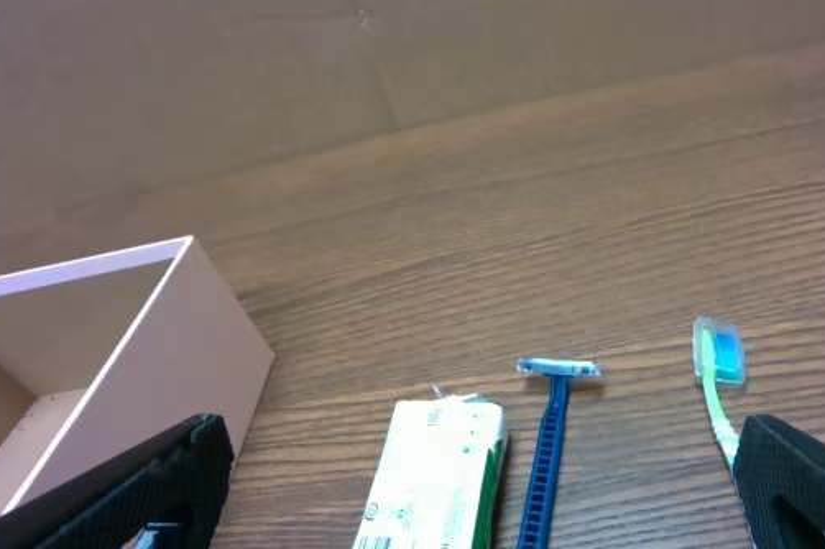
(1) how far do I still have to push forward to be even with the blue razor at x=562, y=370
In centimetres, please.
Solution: ~16.0 cm
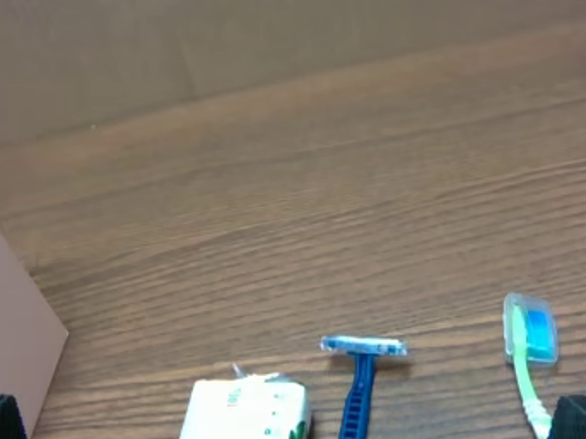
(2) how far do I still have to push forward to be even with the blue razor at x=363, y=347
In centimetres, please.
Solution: ~16.1 cm
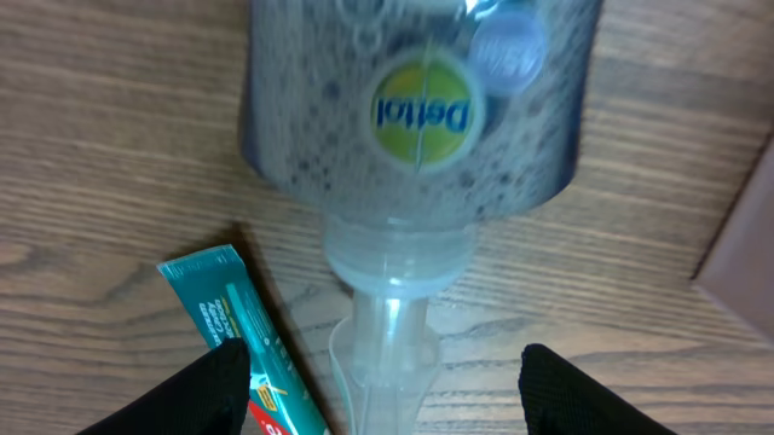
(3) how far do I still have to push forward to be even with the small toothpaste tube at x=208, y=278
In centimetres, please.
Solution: ~4.2 cm
